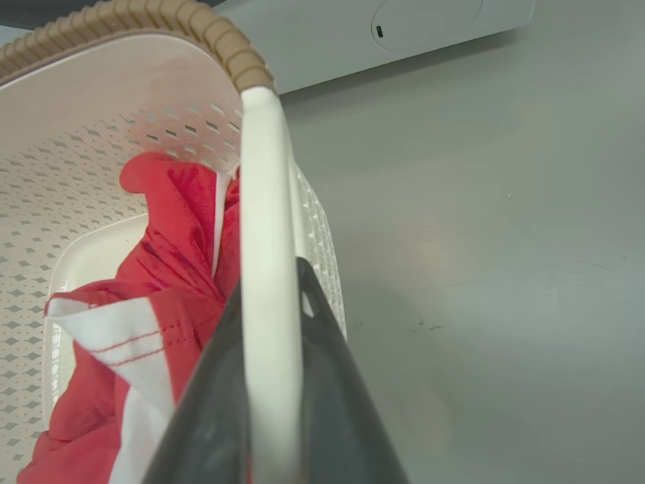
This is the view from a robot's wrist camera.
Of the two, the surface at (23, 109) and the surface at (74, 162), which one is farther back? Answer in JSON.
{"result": "surface at (74, 162)"}
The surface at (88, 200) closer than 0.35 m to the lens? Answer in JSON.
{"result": true}
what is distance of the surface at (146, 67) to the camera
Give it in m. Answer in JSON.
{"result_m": 0.163}
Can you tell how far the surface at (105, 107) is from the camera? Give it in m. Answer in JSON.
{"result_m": 0.186}
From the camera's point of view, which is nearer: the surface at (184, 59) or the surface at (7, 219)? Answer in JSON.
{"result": "surface at (184, 59)"}
